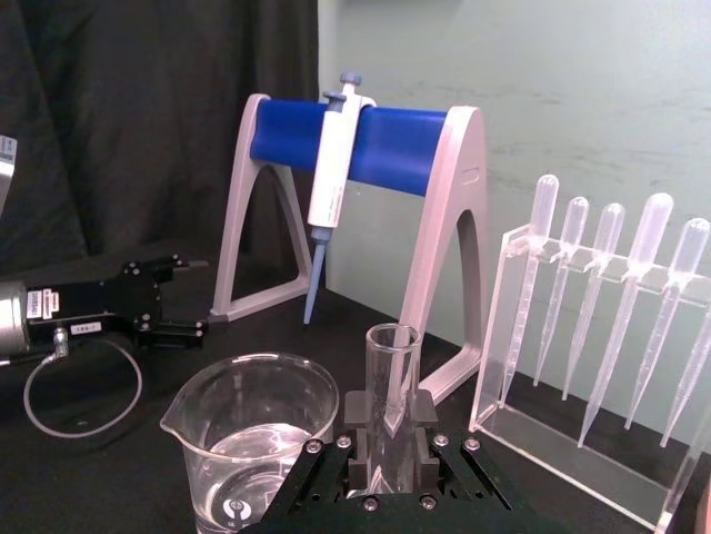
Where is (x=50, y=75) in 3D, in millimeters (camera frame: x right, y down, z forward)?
(-436, -276, 621)

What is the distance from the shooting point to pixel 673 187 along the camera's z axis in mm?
588

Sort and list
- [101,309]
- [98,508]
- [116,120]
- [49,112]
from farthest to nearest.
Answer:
1. [116,120]
2. [49,112]
3. [101,309]
4. [98,508]

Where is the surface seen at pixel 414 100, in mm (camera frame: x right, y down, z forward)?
(111, -307, 801)

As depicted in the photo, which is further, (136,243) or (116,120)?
(136,243)

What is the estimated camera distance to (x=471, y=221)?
1.256ft

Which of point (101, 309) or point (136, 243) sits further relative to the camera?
point (136, 243)

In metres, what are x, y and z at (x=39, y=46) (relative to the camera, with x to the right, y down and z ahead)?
(-0.437, -0.307, 0.602)

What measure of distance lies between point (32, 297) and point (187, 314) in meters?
0.237

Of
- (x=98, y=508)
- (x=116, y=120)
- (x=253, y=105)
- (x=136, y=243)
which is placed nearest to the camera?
(x=98, y=508)

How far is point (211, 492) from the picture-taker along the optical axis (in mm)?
229

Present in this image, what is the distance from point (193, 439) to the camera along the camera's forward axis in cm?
25.7

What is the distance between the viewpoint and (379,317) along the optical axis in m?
0.599

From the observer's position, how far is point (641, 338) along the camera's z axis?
69.1 cm

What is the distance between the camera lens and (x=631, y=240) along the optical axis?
65.1cm

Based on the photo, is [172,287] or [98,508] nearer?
[98,508]

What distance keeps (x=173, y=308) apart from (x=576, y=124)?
24.86 inches

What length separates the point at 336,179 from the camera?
39.6 cm

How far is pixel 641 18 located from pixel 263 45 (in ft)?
1.973

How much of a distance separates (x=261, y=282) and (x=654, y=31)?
2.073 feet

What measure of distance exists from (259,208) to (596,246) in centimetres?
74.7

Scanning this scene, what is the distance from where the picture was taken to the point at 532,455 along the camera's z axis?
378 millimetres

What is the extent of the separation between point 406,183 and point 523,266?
0.117 metres
